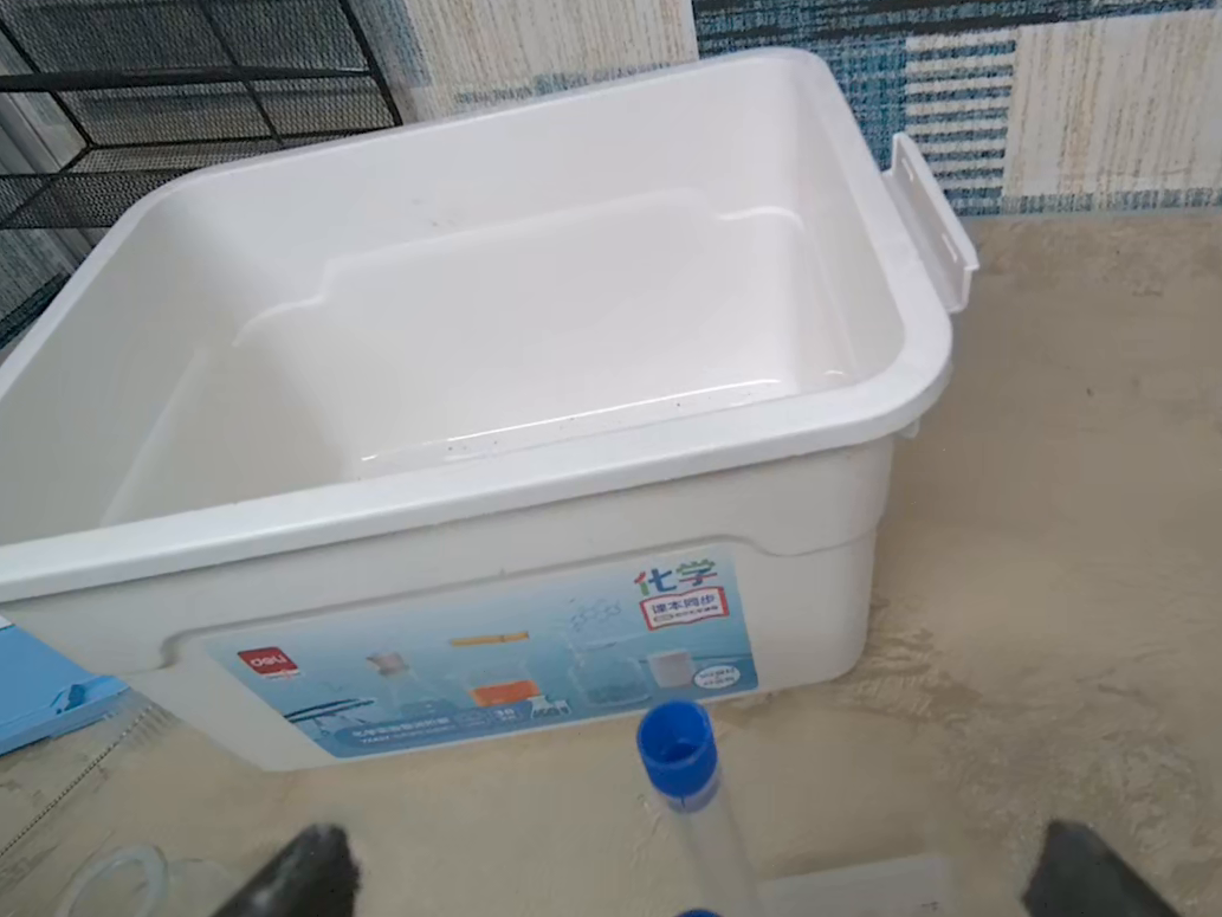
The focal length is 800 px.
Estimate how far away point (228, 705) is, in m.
0.299
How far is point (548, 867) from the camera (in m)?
0.310
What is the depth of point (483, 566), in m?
0.247
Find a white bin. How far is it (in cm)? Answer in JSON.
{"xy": [474, 342], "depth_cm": 43.9}
